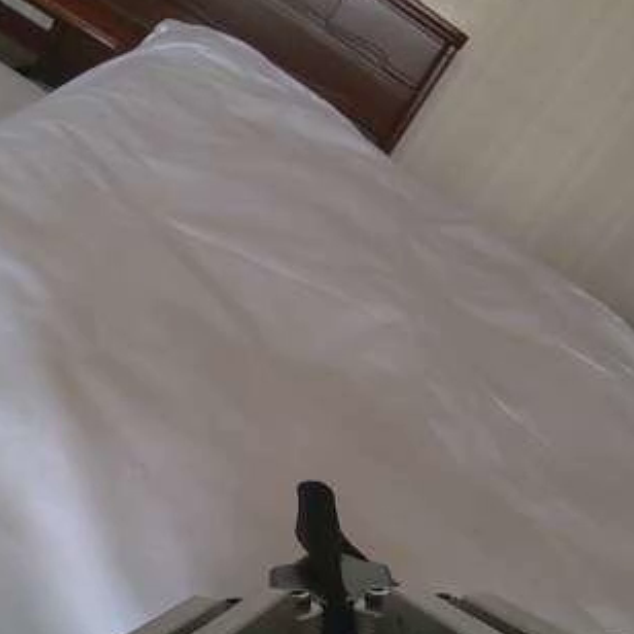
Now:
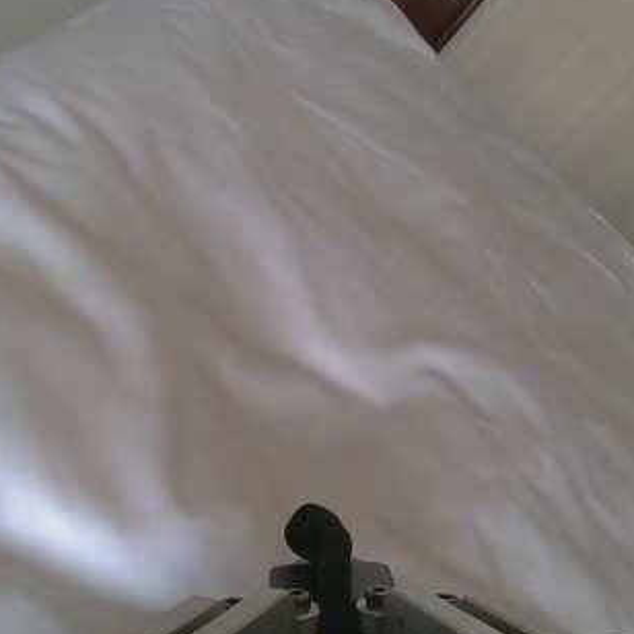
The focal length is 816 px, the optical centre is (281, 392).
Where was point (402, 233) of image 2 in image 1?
[311, 381]
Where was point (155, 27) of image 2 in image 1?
out of view
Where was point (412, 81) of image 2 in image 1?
[342, 180]
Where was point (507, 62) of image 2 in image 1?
[467, 146]
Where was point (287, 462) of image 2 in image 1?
out of view
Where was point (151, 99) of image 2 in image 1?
out of view
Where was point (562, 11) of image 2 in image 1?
[514, 90]
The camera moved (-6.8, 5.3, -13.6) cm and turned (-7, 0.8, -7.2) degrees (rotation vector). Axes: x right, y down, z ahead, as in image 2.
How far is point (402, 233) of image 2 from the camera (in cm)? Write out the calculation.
Same point in image 1: (311, 381)
Lens distortion: small
With the camera's turn undone = (311, 381) rotated by (7, -0.8, 7.2) degrees = (307, 284)
Shift in x = 307 − 402 = -95 px
Pixels from centre = 307 − 281 = 26 px
Depth = (focal length × move right − pixels from centre × move ahead) / shift = (816 × (-6.8) − 26 × (-13.6)) / (-95) = (-5548.8 − (-353.6)) / (-95) = -5195.2 / (-95) = 54.7 cm
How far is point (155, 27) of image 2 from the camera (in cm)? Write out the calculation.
Same point in image 1: out of view, so can't triangulate
Depth ≈ 51.8 cm
